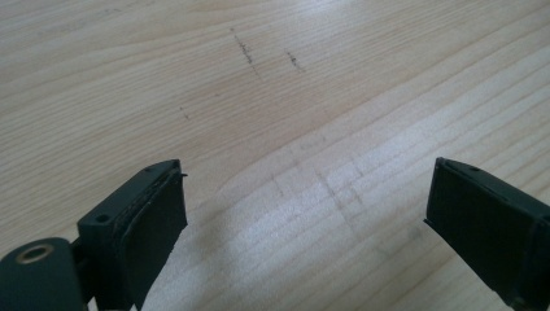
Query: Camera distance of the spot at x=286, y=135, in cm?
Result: The camera is 13.3 centimetres from the spot at x=286, y=135.
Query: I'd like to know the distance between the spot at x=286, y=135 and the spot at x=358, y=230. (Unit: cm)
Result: Straight line: 5.2 centimetres.
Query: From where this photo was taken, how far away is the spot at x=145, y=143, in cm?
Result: 13.3 centimetres from the camera.
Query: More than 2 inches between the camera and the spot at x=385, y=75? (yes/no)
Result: yes
